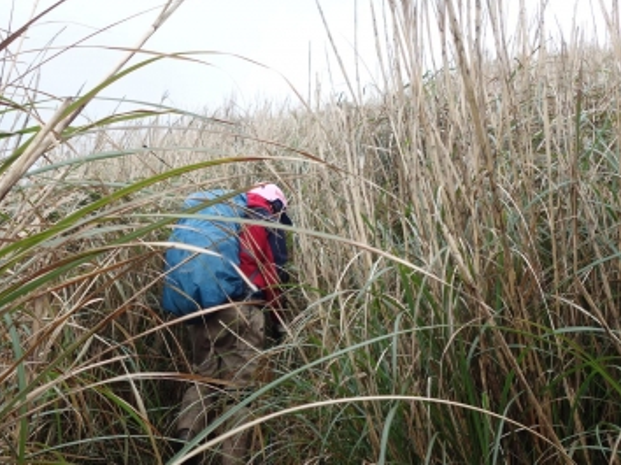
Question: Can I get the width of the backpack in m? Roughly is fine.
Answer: 0.3 m.

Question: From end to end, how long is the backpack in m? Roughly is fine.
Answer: 0.5 m.

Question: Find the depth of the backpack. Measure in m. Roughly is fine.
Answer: 4.4 m.

